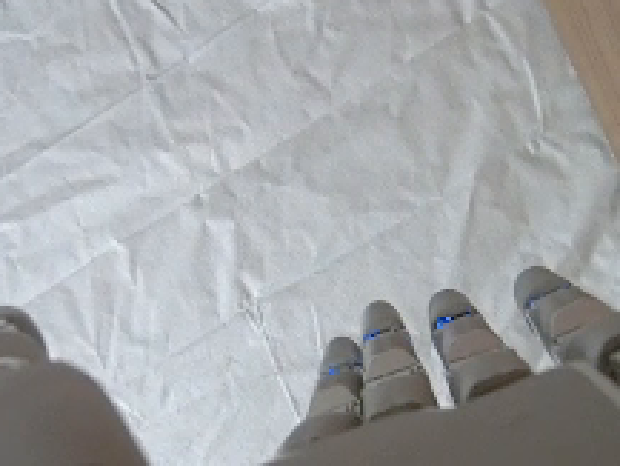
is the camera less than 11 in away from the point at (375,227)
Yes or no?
no
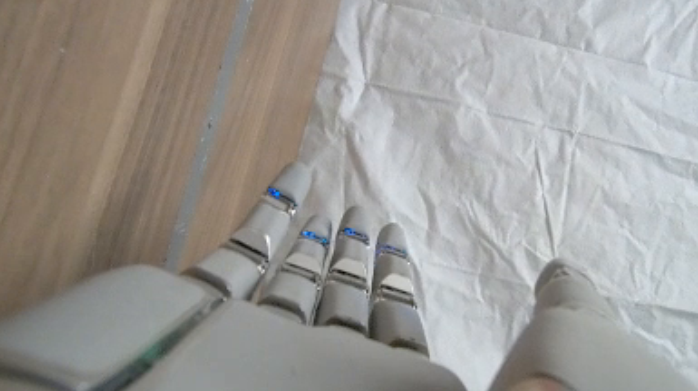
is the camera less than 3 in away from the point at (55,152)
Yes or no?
no
